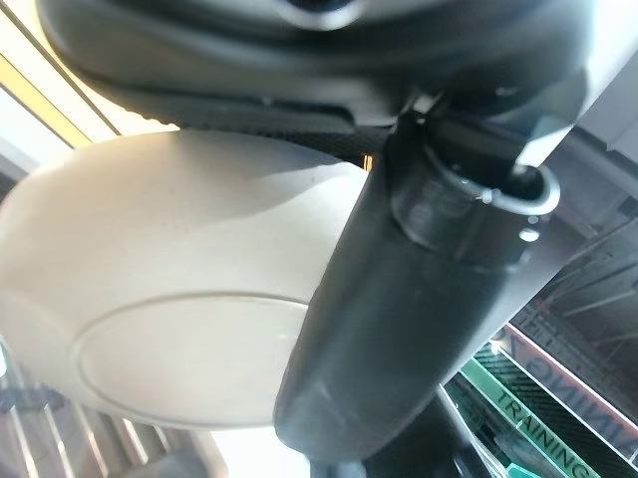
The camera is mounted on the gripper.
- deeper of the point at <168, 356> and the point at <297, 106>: point at <168, 356>
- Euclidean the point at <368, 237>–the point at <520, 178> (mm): 30
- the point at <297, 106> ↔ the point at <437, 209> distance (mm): 34
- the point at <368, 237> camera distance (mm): 62
